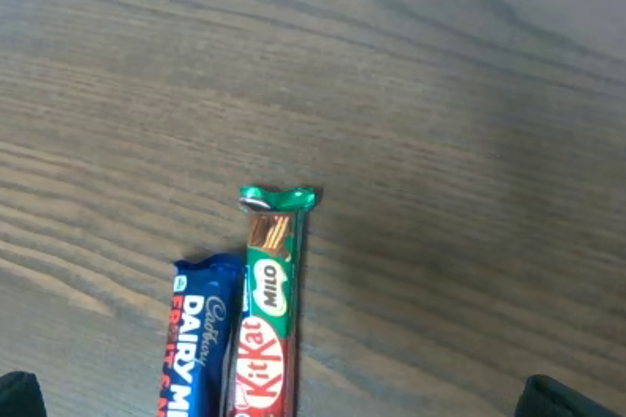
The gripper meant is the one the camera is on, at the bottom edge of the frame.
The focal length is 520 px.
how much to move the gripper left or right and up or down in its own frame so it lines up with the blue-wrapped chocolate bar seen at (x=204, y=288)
left: 0.033 metres, then down: 0.067 metres
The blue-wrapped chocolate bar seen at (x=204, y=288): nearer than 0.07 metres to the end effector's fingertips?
no
